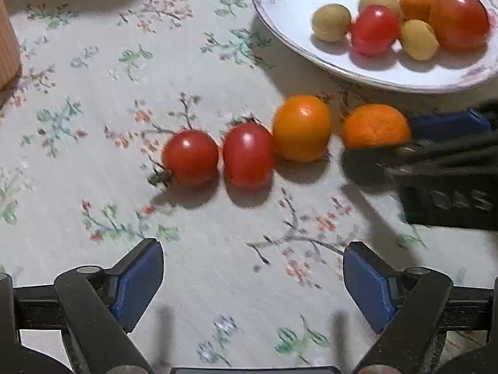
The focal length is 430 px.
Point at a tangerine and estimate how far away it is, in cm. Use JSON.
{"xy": [374, 126], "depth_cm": 21.1}
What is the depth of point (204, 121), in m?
0.246
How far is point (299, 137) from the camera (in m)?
0.216
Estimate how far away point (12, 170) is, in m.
0.221
